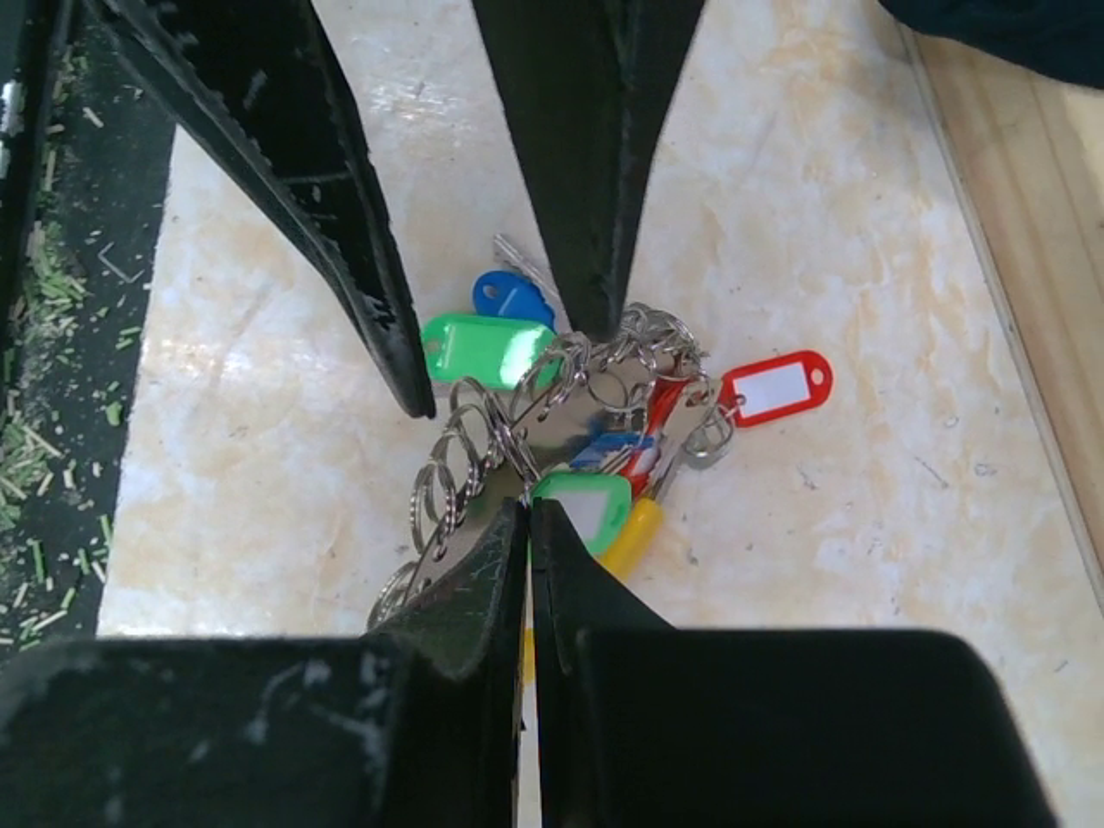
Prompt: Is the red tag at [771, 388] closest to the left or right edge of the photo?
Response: right

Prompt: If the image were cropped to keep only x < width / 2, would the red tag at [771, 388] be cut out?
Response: yes

